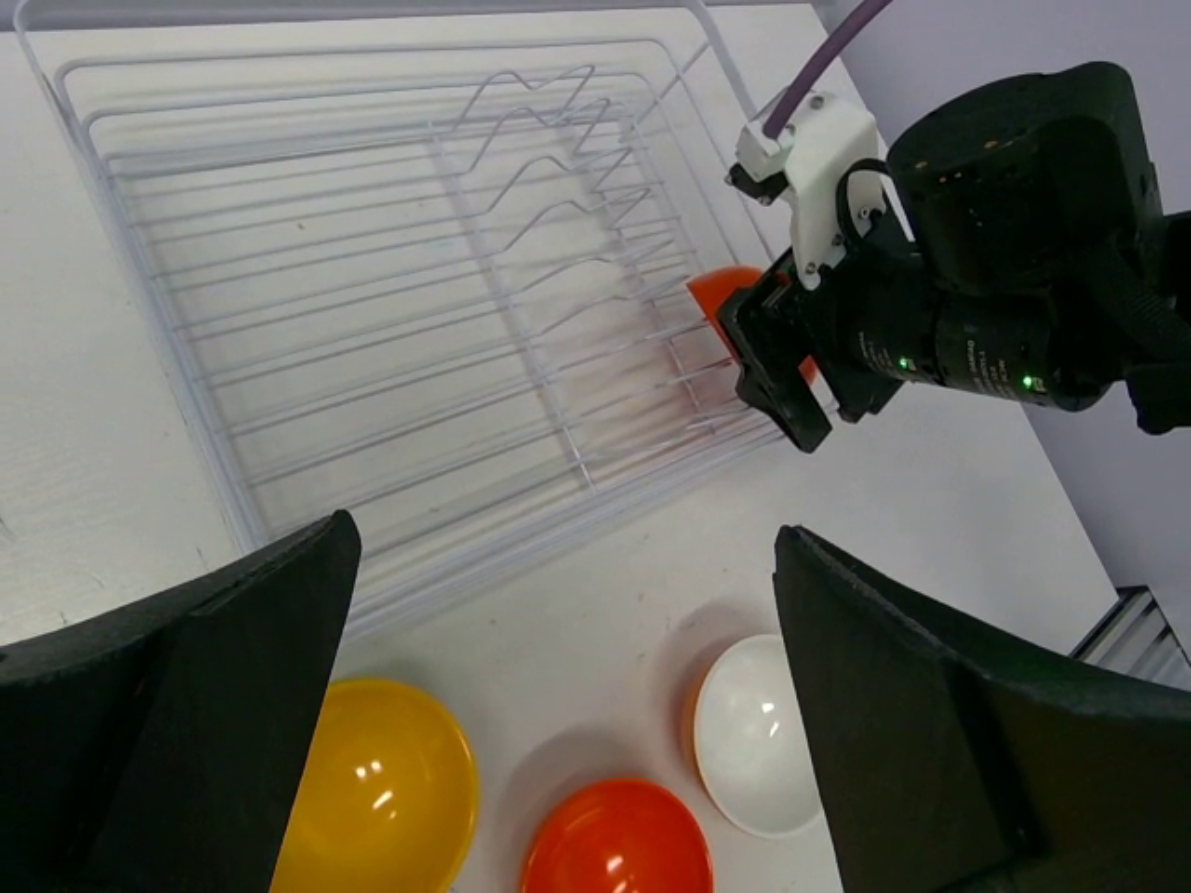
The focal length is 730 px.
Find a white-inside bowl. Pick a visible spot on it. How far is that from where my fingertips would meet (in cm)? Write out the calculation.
Where the fingertips would meet: pixel (563, 537), depth: about 14.9 cm
White-inside bowl: pixel (750, 739), depth: about 49.2 cm
Forward = object depth - fingertip depth = 49.2 - 14.9 = 34.3 cm
Right of the fingertips: about 11.3 cm
Down from the fingertips: about 17.8 cm
Straight-line distance = sqrt(forward^2 + right^2 + down^2) = sqrt(34.3^2 + 11.3^2 + 17.8^2) = 40.3 cm
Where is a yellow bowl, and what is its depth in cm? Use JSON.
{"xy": [386, 804], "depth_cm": 36.2}
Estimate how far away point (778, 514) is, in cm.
55.8
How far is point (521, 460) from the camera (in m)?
0.474
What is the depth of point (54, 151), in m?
0.397
